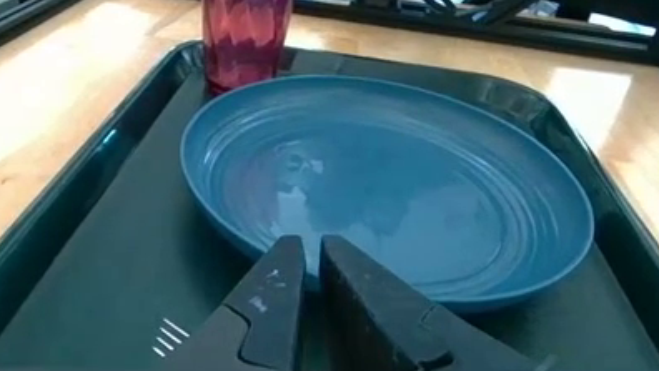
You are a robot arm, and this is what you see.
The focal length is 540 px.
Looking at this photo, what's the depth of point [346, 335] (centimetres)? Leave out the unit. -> 8.7
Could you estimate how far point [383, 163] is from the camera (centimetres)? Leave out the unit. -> 41.7
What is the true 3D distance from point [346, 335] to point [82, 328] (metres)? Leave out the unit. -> 0.212
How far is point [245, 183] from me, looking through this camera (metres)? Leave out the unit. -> 0.360
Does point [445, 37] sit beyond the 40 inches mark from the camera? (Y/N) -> N
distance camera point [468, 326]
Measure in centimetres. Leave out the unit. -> 7.1
